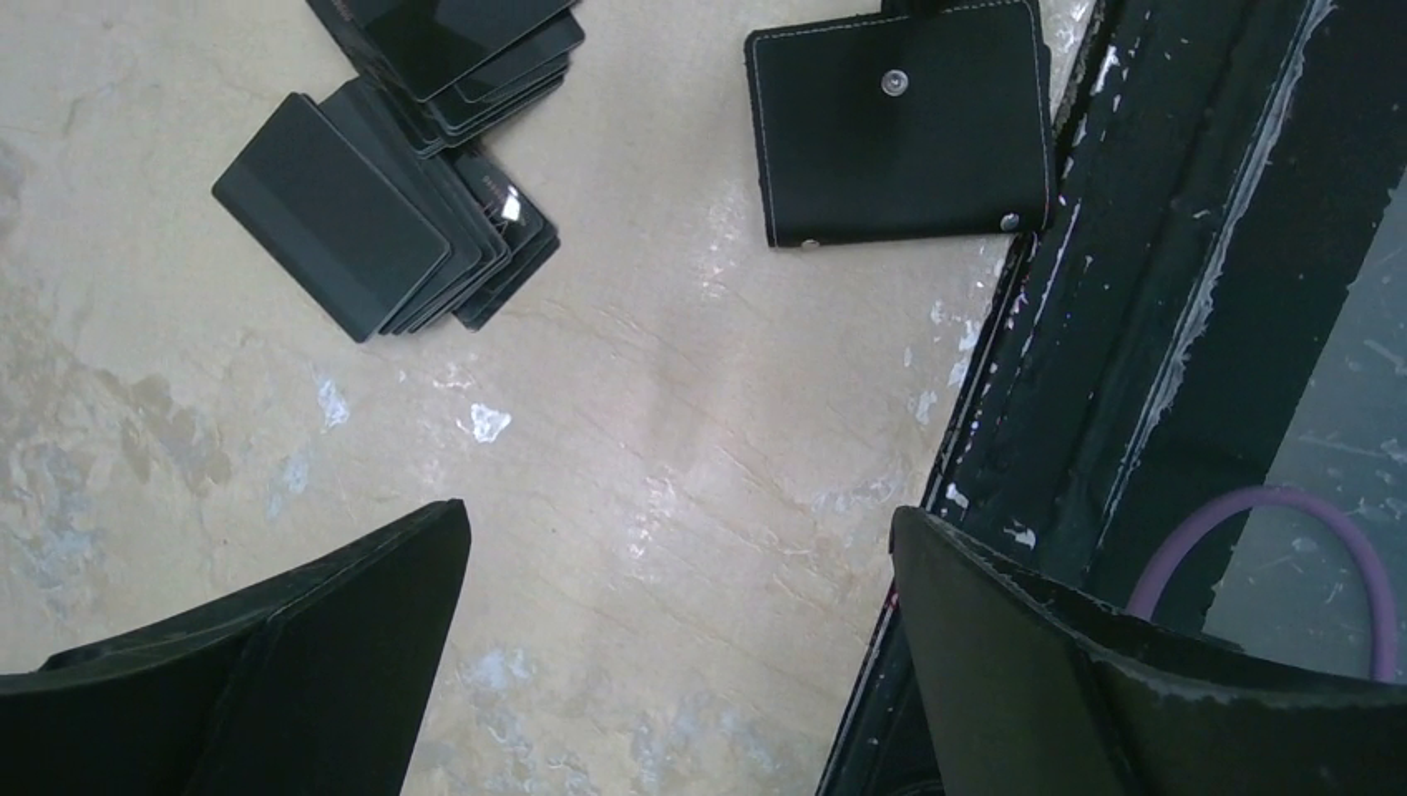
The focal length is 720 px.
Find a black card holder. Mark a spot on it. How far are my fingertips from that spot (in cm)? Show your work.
Where the fingertips would meet: pixel (676, 521), depth: about 14.8 cm
Black card holder: pixel (901, 100), depth: about 25.5 cm
Ahead = object depth - fingertip depth = 25.5 - 14.8 = 10.7 cm
Right of the fingertips: about 7.5 cm
Down from the fingertips: about -13.3 cm
Distance = sqrt(ahead^2 + right^2 + down^2) = sqrt(10.7^2 + 7.5^2 + (-13.3)^2) = 18.6 cm
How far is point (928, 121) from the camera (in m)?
0.255
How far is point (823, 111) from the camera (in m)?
0.257
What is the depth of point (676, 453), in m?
0.293
